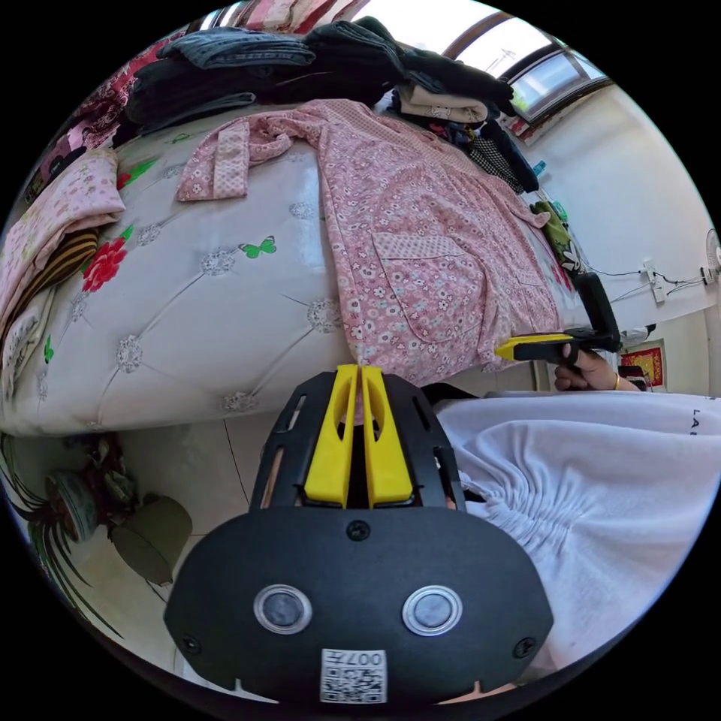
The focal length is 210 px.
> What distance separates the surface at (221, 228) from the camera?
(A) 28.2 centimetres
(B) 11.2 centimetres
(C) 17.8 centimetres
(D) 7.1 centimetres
(C) 17.8 centimetres
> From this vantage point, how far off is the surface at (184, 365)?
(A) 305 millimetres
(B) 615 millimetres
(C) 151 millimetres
(C) 151 millimetres
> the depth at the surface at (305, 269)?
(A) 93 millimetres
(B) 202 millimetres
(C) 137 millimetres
(B) 202 millimetres
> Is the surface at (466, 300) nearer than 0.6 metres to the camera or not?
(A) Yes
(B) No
(A) Yes
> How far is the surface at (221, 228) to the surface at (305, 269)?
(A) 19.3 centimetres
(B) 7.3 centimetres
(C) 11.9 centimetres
(C) 11.9 centimetres
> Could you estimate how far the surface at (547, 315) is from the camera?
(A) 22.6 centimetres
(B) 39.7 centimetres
(B) 39.7 centimetres
